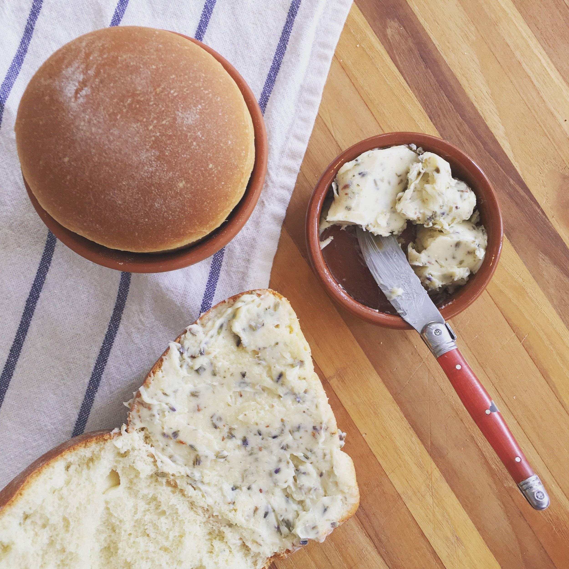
[INFO] required jaw opening for the terracotta dish at pixel (181, 226): 0.095 metres
[INFO] the round bread bun at pixel (136, 139) grip opening: 0.100 metres
[INFO] the terracotta bowl at pixel (206, 242)_width: 0.104 metres
[INFO] the butter knife at pixel (448, 356)/the terracotta dish at pixel (181, 226) farther from lens: The butter knife
